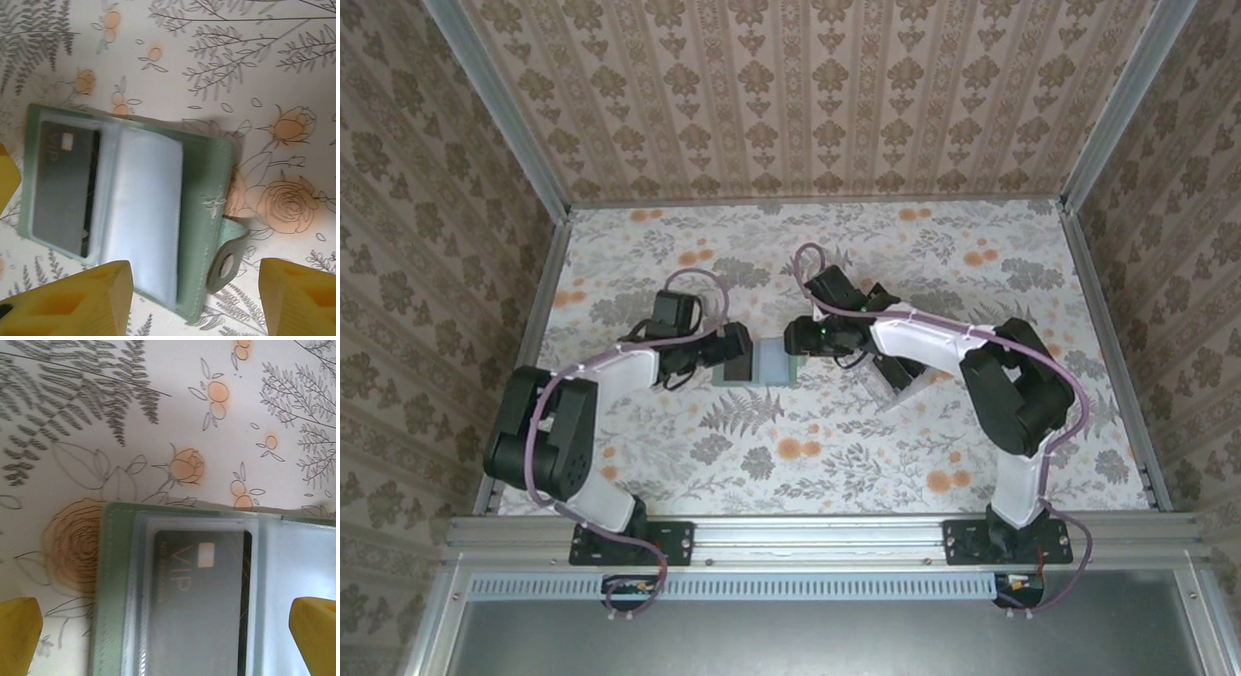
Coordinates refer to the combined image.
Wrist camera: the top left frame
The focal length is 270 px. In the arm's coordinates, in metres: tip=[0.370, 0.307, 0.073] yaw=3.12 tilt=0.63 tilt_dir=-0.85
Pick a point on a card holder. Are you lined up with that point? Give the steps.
Card holder: at (201, 210)
Where the gripper would land, going straight down: (231, 244)
Gap right in the image ≈ -0.020 m
Gap up in the image ≈ 0.015 m
Image right, in the arm's axes = (cos(yaw), sin(yaw)) = (cos(3.12), sin(3.12)) = (-1.000, 0.022)
Image up, in the arm's axes = (-sin(yaw), cos(yaw)) = (-0.022, -1.000)
Move = gap right × image right + gap up × image up = -0.020 × (-1.000, 0.022) + 0.015 × (-0.022, -1.000) = (0.020, -0.015) m
Target = tip + move = (0.370, 0.307) + (0.020, -0.015) = (0.390, 0.292) m
Distance to move = √(0.020² + (-0.015)²) = 0.025 m
Lined up (within 0.02 m)? 0.025 ≥ 0.02, so no
